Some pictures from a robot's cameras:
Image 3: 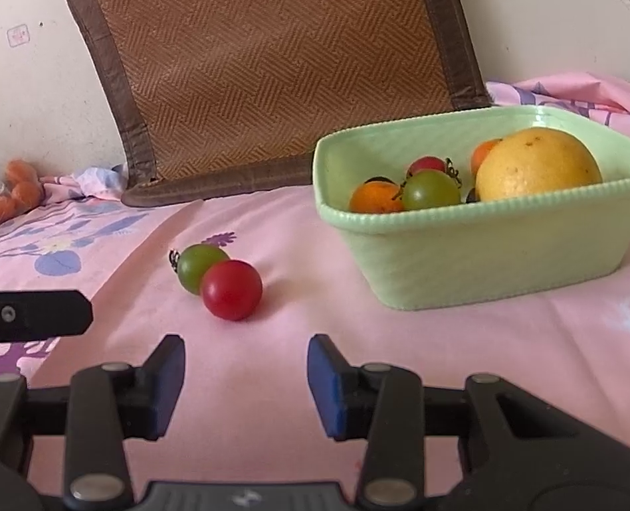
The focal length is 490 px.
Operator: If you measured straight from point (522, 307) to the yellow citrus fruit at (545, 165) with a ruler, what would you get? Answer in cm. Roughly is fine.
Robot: 6cm
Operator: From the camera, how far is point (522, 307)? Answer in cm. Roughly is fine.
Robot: 21cm
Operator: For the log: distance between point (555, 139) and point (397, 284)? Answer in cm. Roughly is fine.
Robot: 10cm
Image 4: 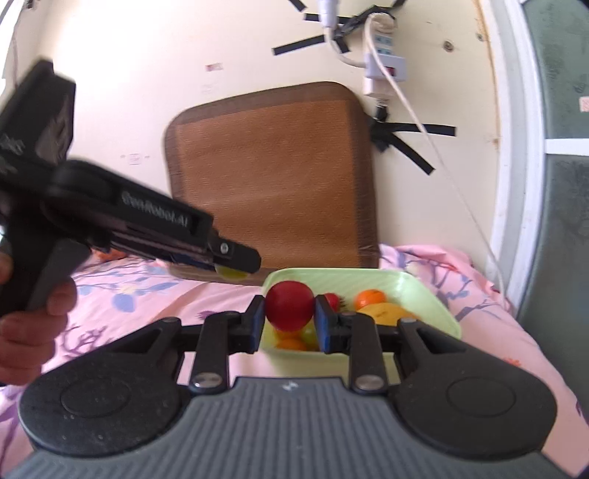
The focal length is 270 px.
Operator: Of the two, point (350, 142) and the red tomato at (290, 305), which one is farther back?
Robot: point (350, 142)
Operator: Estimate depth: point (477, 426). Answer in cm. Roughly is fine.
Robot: 4cm
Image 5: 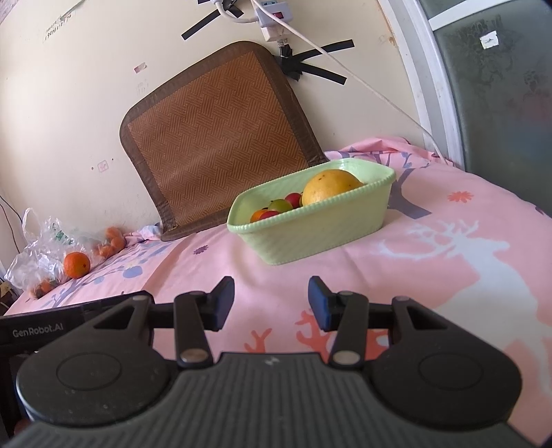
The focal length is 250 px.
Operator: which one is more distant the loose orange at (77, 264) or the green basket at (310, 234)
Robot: the loose orange
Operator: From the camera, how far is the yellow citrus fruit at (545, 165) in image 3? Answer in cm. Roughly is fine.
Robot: 19cm
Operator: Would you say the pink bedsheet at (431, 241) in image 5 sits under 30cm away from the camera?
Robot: yes
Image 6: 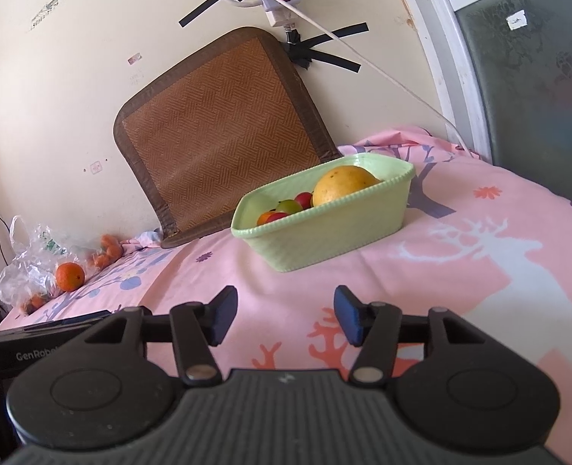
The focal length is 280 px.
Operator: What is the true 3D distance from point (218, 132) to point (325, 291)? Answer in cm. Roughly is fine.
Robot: 40cm
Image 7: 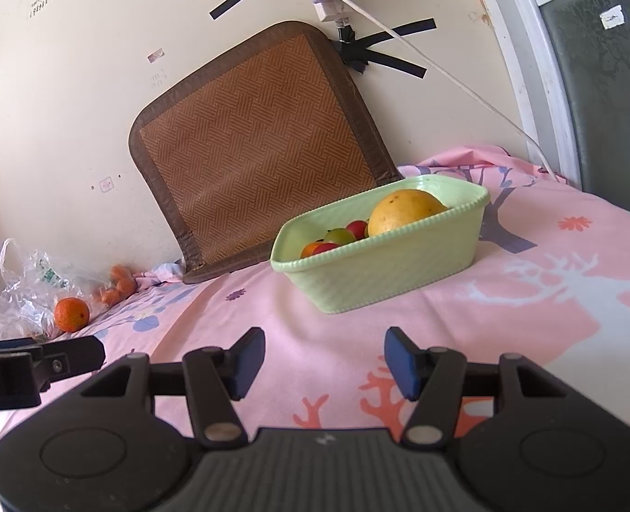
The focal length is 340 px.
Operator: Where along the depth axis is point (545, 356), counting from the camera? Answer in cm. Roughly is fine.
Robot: 14cm
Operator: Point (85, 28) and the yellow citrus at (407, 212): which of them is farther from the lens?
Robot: point (85, 28)
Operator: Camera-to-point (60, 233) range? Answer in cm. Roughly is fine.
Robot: 61cm
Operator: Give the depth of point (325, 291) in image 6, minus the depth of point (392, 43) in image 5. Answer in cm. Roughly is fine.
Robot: -21cm
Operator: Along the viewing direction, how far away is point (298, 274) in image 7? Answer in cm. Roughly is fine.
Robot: 23cm
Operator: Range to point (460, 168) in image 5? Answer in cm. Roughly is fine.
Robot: 39cm
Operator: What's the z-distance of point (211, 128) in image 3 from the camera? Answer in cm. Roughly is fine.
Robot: 51cm
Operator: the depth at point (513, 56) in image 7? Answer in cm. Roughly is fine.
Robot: 41cm
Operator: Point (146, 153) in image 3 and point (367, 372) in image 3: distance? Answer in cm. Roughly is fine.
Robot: 49cm
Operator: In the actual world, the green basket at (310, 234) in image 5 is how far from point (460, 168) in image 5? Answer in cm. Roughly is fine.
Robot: 38cm
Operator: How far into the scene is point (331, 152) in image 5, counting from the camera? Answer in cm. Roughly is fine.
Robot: 49cm
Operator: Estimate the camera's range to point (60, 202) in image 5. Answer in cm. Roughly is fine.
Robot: 59cm
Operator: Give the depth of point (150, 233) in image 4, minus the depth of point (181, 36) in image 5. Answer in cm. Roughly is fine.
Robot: -32cm
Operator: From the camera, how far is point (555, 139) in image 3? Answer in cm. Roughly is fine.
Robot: 20cm
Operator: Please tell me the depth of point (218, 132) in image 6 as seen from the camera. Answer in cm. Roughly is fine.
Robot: 49cm
